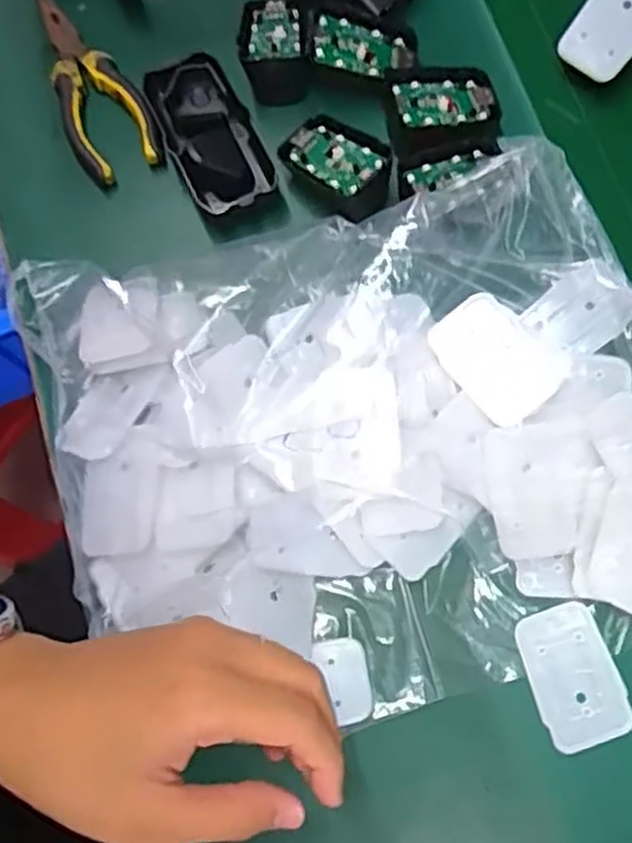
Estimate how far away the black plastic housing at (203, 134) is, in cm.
47.3
